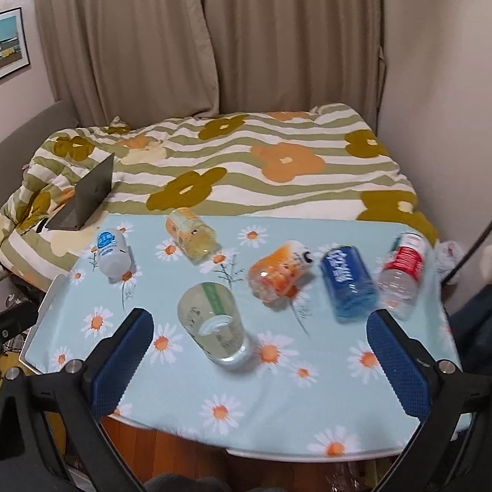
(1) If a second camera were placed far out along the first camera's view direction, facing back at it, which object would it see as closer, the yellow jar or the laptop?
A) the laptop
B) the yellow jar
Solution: A
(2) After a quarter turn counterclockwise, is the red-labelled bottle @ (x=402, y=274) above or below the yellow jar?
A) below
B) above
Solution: B
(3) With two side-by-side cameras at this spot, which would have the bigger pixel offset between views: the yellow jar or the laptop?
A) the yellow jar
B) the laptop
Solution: A
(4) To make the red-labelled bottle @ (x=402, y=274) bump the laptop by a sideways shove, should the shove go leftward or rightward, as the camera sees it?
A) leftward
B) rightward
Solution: A
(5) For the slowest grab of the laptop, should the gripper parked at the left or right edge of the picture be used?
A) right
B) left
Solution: A
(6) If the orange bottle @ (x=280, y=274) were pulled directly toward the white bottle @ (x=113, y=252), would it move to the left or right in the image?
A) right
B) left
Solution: B
